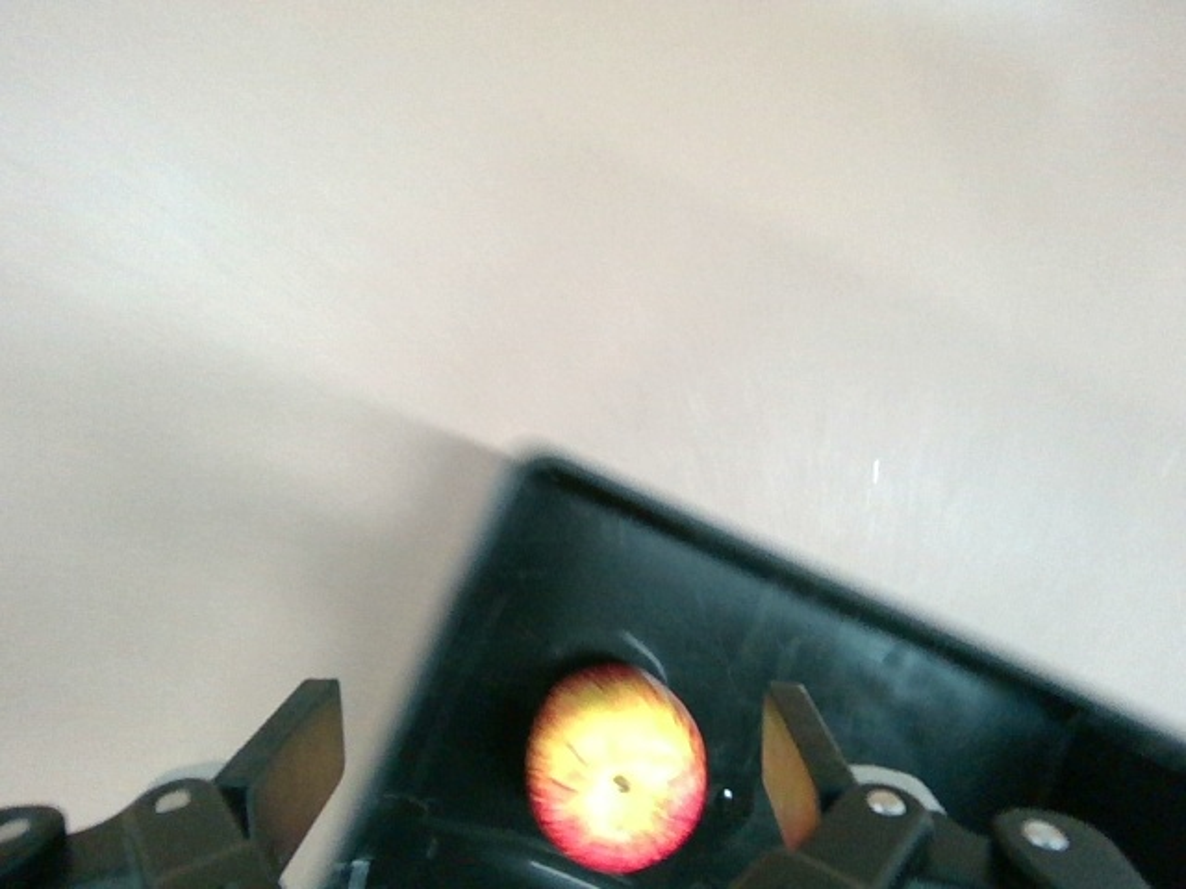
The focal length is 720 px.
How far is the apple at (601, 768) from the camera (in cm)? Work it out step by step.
True size ≈ 6.7 cm
Opposite edges: (527, 768), (705, 768)
Size in pixels = 705 - 527 = 178 px
Distance = focal length × true size / size in pixels = 720 × 6.7 / 178 = 27.1 cm
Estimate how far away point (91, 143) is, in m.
0.310
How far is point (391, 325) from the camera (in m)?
0.319
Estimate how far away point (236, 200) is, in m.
0.314
